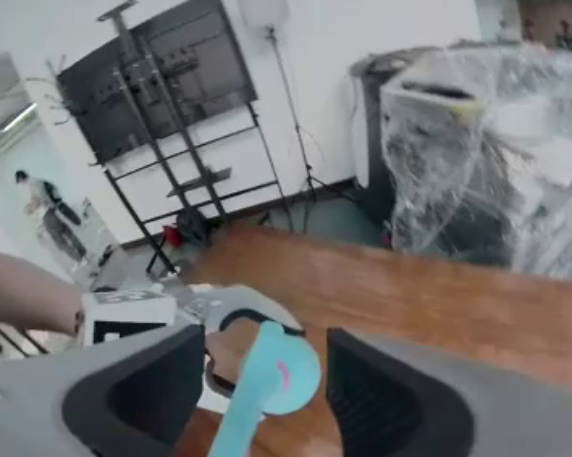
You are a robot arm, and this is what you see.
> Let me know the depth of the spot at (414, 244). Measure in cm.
I'd say 62.6 cm.
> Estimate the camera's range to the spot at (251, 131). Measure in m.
Around 1.497 m.
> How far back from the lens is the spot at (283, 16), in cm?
It's roughly 105.8 cm from the lens.
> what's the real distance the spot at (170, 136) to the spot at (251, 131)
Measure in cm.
roughly 53.3 cm
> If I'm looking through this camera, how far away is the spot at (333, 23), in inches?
The depth is 48.2 in.
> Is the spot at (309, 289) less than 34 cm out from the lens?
No.
